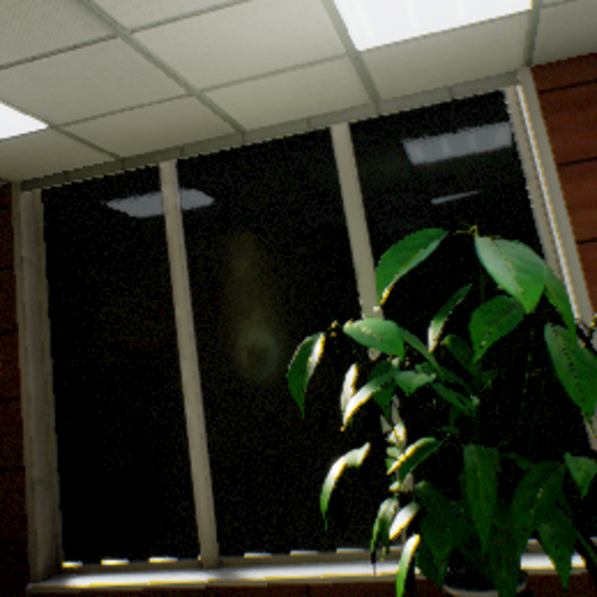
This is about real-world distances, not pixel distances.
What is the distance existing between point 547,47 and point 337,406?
272 centimetres

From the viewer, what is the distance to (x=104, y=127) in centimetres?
477

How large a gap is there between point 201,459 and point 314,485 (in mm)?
803

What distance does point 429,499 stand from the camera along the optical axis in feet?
13.6

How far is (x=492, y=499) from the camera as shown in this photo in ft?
12.8

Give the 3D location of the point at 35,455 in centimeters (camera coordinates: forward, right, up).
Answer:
(566, -199, -112)

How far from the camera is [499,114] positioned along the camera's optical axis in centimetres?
512

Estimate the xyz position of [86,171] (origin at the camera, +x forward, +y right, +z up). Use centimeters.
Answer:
(564, -170, 102)

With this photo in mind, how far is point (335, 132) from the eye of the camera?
17.4ft

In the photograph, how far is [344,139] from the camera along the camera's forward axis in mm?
5295

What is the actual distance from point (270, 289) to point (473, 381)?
1.57 m

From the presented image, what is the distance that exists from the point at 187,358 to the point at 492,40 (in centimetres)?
303

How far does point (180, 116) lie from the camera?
4.77 m

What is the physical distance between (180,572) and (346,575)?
1194mm

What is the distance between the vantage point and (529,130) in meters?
4.93

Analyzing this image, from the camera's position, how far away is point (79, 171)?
5.66 meters

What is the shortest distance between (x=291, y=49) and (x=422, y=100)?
143 cm

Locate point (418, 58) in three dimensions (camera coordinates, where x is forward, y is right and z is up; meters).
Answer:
(4.40, 0.72, 1.48)
